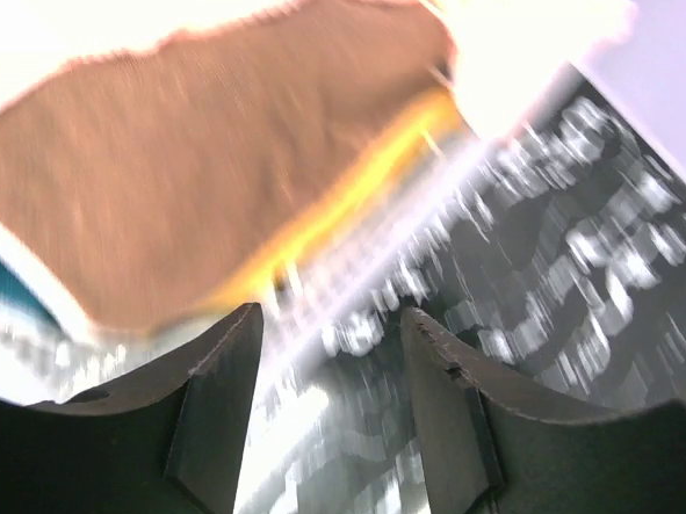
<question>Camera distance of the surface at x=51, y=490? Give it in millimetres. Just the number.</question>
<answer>48</answer>
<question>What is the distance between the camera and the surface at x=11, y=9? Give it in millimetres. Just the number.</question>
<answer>215</answer>
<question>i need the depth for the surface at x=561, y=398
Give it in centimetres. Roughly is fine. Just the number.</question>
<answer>8</answer>
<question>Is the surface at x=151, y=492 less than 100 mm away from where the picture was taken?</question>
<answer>yes</answer>
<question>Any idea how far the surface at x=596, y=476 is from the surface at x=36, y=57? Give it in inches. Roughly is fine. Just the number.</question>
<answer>10</answer>
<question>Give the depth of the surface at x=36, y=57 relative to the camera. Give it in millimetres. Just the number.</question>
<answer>210</answer>
